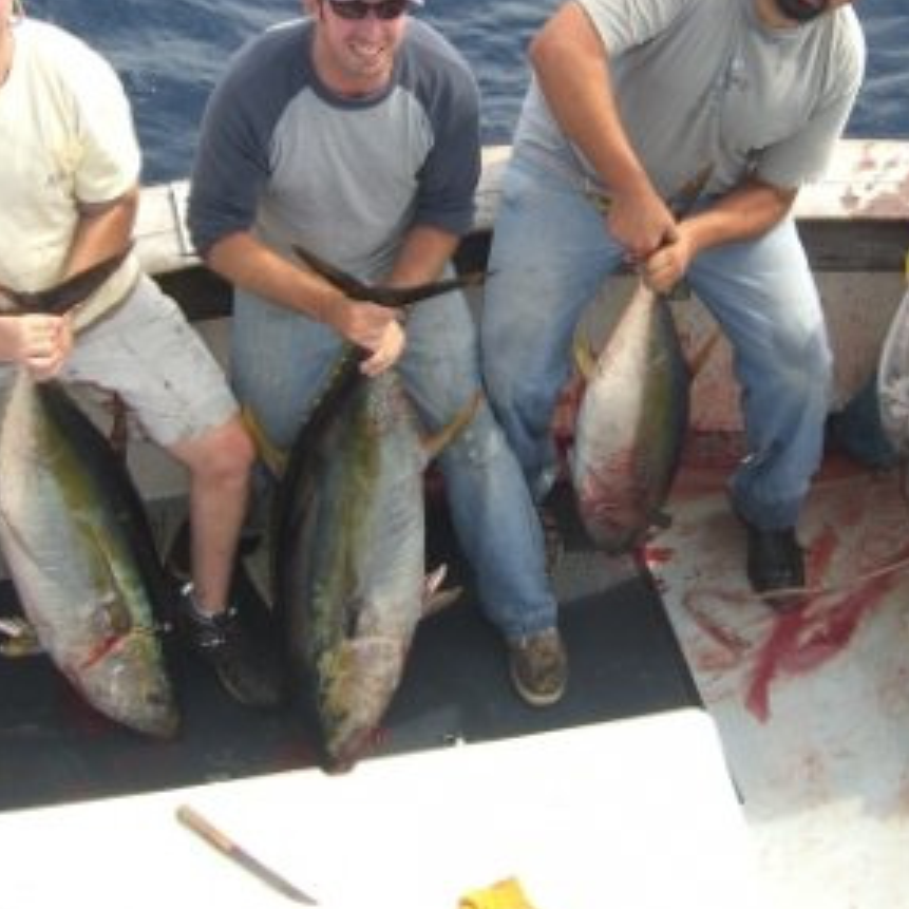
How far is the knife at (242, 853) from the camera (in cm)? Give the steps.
Opposite edges: (176, 808), (309, 906)
Physical size across the line of sight ~ 23.7 cm
Size in the image = sqrt((309 - 176)**2 + (906 - 808)**2) = 165 px
Focal length ~ 1590 px
Distance = focal length * physical size / size in the image = 1590 * 23.7 / 165 = 228.4 cm
